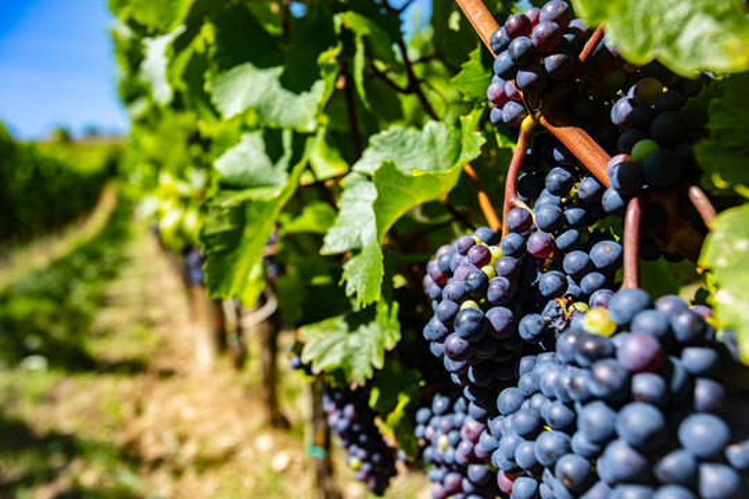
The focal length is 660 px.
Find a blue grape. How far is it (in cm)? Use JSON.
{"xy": [703, 435], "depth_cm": 18.9}
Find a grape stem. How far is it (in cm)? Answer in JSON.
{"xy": [516, 171], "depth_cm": 26.5}
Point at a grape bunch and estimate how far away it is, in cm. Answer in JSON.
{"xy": [520, 276], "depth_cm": 26.7}
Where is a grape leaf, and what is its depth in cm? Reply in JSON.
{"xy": [394, 193], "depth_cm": 31.7}
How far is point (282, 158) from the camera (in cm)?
44.7
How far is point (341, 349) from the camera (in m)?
0.380
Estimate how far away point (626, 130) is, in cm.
23.3
